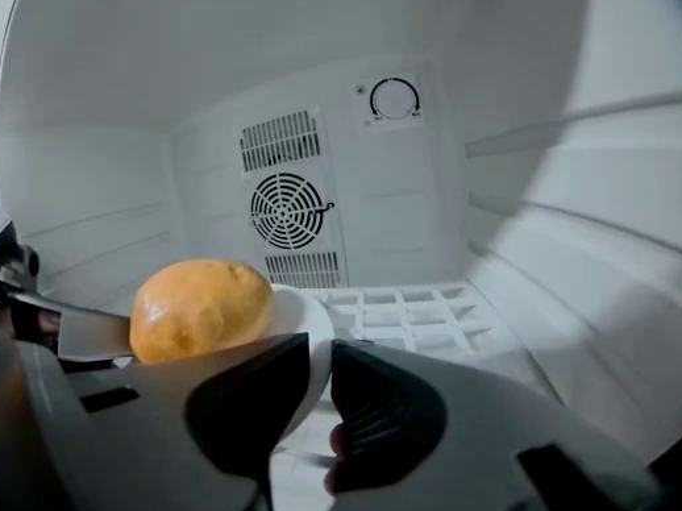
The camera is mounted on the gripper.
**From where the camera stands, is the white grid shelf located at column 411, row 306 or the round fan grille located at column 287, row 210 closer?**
The white grid shelf is nearer the lens.

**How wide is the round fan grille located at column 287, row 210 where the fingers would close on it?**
I'd put it at 8.2 cm.

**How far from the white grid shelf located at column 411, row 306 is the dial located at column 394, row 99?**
The distance is about 18.5 cm.

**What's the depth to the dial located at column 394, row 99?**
About 15.4 cm from the camera.

